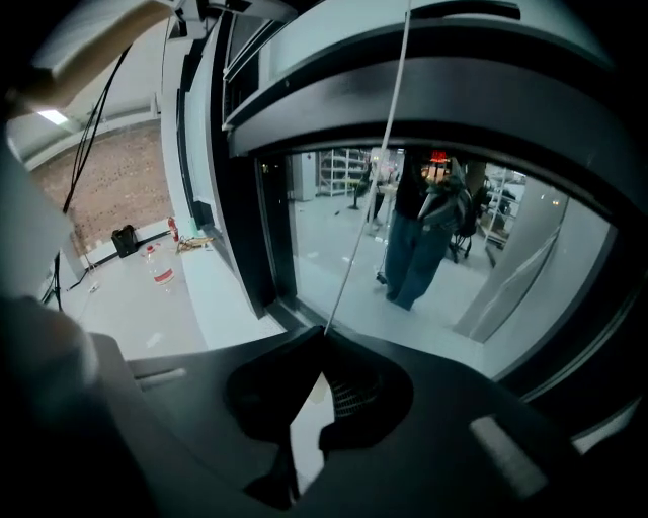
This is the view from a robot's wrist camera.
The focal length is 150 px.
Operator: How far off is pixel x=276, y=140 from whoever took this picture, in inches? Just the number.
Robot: 8.6
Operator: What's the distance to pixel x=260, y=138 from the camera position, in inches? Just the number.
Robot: 9.4
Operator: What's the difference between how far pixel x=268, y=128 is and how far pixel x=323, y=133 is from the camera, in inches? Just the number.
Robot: 1.6
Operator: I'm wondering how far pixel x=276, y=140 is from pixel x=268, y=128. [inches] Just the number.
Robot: 1.2
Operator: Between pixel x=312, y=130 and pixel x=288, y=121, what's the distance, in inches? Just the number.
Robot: 2.0
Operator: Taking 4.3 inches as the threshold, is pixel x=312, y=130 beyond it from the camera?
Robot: Yes.
